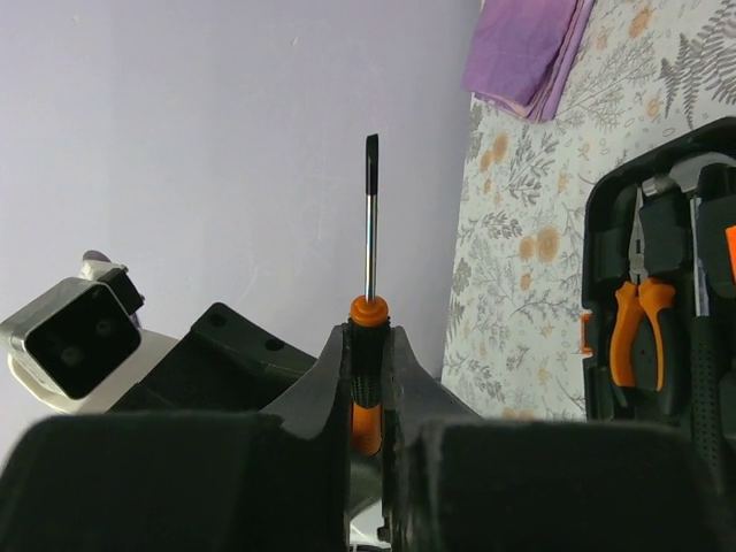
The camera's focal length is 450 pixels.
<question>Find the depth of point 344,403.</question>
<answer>approximately 9.8 centimetres</answer>
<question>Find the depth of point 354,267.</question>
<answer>approximately 74.5 centimetres</answer>
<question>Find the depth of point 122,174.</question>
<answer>approximately 65.8 centimetres</answer>
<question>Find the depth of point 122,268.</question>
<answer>approximately 22.5 centimetres</answer>
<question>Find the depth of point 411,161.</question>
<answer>approximately 74.5 centimetres</answer>
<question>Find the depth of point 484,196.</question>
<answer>approximately 63.1 centimetres</answer>
